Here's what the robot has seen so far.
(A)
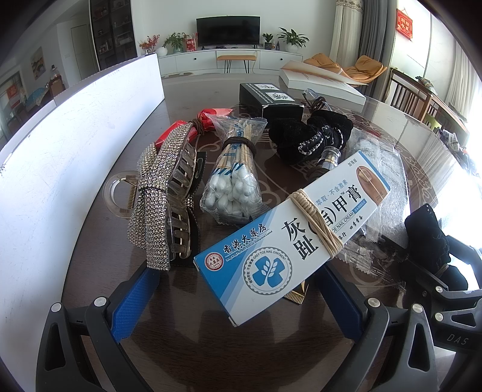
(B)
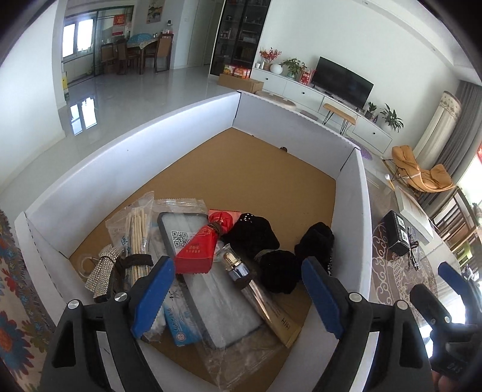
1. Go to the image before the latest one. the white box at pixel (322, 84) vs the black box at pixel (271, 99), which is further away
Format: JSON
{"value": "white box"}
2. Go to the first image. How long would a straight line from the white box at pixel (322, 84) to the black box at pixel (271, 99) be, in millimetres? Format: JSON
{"value_mm": 240}
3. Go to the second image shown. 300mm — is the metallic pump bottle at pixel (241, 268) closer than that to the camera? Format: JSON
{"value": true}
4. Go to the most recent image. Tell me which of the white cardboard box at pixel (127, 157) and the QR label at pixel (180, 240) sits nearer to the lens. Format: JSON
{"value": "QR label"}
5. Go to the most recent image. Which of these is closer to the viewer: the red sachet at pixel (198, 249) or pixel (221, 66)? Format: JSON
{"value": "red sachet at pixel (198, 249)"}
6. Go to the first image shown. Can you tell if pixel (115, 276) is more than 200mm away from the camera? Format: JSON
{"value": false}
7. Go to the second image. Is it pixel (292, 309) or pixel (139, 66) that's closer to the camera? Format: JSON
{"value": "pixel (292, 309)"}
